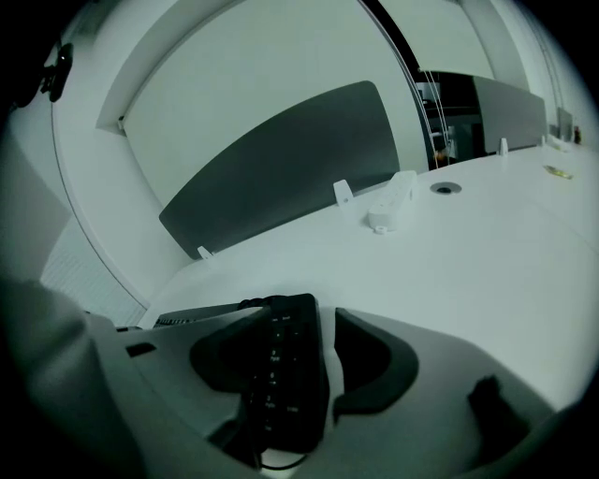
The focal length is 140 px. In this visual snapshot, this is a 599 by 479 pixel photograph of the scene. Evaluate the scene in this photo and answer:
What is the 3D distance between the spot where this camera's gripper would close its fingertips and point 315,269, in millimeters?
105

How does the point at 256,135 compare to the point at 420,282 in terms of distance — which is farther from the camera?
the point at 256,135

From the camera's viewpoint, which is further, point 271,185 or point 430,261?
point 271,185

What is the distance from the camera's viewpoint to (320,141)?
27.7cm

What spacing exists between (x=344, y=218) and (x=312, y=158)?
0.515ft

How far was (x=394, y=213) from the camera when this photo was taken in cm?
18.0

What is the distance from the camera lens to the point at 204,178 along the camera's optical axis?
1.103ft

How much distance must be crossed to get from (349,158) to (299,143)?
11.8 cm

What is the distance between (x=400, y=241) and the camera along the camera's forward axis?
17.2 cm

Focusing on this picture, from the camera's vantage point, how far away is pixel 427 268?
0.123 meters

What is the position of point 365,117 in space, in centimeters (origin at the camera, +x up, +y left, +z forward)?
(26.2, -14.0, 23.5)

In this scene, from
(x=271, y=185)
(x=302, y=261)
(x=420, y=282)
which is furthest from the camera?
(x=271, y=185)

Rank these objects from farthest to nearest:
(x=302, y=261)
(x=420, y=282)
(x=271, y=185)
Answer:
(x=271, y=185)
(x=302, y=261)
(x=420, y=282)

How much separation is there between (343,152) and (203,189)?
0.390 metres

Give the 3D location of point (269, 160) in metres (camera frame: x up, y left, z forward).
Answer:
(0.186, 0.075, 0.308)

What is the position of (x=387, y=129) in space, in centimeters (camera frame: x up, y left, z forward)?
(24.5, -19.4, 24.2)

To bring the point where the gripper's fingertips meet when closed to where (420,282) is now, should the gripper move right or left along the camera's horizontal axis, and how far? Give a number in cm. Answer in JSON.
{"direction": "right", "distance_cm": 13.1}

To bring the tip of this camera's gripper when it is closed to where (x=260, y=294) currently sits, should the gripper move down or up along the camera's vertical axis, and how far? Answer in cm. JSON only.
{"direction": "down", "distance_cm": 3.7}

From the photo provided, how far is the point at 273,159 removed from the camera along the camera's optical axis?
306mm

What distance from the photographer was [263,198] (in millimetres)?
367

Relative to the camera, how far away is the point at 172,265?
2.012ft

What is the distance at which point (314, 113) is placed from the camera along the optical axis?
0.243 metres

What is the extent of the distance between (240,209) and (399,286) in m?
0.406

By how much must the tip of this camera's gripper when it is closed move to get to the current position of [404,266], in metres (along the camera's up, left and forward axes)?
(0.021, -0.128, 0.035)

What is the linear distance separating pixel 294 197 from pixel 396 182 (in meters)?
0.241

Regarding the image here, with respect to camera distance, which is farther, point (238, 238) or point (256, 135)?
point (238, 238)

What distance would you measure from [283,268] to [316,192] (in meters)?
0.211
